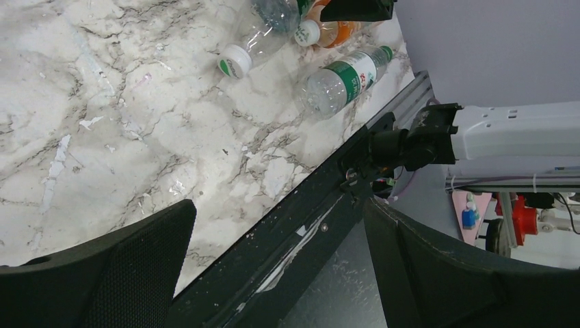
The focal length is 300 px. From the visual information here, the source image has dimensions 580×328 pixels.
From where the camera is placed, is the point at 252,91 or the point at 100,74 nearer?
the point at 100,74

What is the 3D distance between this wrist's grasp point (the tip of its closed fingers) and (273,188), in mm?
228

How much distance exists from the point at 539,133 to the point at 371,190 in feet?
0.790

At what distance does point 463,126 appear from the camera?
0.402 metres

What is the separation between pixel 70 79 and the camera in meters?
0.235

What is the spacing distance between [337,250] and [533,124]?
0.995ft

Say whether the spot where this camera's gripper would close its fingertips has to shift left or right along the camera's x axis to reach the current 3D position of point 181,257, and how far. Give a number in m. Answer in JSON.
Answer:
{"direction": "left", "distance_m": 0.042}

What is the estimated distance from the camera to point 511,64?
1.942 feet

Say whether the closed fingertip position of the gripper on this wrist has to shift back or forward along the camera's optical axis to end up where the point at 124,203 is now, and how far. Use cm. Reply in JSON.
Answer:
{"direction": "forward", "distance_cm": 11.0}

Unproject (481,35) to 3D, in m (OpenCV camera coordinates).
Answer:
(0.383, -0.268, 0.596)

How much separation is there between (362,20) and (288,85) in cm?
12.0

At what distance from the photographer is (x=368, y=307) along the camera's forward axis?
507 mm

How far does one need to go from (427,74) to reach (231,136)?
566 millimetres

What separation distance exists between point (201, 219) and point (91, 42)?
0.608 feet

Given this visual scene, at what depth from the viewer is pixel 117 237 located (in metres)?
0.093

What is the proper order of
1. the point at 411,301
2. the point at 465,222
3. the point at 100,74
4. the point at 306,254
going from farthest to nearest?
1. the point at 465,222
2. the point at 306,254
3. the point at 100,74
4. the point at 411,301

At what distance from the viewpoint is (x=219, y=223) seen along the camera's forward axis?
322 mm

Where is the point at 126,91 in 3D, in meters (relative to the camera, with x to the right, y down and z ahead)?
(-0.149, -0.069, 0.264)

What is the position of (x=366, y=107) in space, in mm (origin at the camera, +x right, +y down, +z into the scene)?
(132, -108, 530)

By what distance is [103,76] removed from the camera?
252 mm

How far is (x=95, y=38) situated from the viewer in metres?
0.249

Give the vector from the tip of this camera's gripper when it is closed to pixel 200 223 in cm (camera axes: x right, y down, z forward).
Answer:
(-8.9, 4.0, 15.7)

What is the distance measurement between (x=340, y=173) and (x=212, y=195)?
0.222 metres

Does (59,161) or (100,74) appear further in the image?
(100,74)

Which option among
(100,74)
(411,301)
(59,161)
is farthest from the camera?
(100,74)

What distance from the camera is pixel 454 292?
0.228 ft

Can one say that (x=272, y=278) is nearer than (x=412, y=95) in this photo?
Yes
